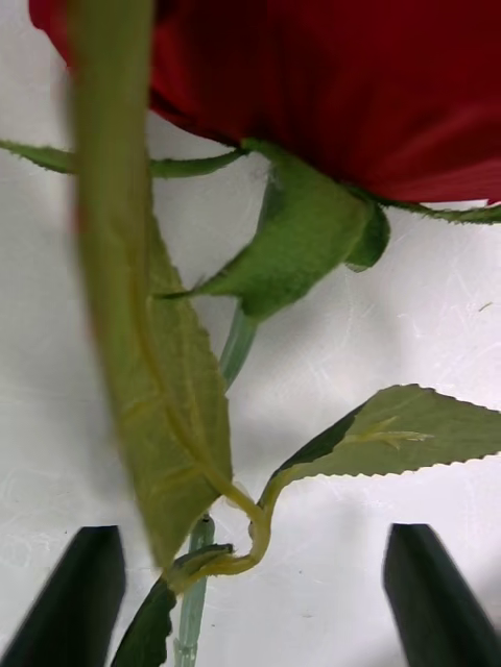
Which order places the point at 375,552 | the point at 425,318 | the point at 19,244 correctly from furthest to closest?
the point at 375,552
the point at 425,318
the point at 19,244

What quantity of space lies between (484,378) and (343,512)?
0.058m

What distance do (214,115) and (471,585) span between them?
181 millimetres

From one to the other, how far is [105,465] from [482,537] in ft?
0.434

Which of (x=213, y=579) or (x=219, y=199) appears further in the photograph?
(x=213, y=579)

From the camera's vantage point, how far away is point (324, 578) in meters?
0.136

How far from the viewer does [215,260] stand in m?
0.089

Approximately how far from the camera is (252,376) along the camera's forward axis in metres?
0.102

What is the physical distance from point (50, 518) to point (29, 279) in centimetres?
6.5

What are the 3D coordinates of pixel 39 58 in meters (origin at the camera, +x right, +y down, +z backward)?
(-0.035, -0.048, -0.070)

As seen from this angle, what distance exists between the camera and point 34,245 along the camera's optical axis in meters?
0.081

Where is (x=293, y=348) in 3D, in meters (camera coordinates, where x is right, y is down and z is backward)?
(0.012, 0.003, -0.101)

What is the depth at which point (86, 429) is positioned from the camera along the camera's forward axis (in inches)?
3.89

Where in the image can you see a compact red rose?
(344, 95)

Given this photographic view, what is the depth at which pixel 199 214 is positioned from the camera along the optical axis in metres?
0.085

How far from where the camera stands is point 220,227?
0.086 meters

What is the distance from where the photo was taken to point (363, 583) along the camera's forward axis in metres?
0.141

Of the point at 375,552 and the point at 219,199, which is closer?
the point at 219,199
